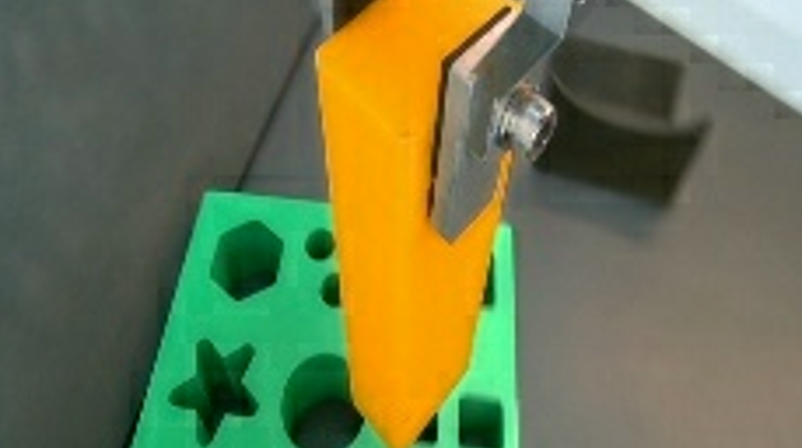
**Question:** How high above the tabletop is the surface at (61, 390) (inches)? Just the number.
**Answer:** 1.8

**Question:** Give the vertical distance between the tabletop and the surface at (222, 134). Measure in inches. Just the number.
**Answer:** 1.0

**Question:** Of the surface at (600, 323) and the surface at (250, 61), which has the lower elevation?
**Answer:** surface at (600, 323)

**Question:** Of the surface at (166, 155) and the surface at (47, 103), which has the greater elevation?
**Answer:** surface at (47, 103)

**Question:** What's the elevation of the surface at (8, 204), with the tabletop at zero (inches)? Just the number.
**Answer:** 4.1

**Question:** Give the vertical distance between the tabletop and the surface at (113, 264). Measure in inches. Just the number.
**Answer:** 1.9

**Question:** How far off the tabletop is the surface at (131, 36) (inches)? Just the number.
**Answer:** 3.9

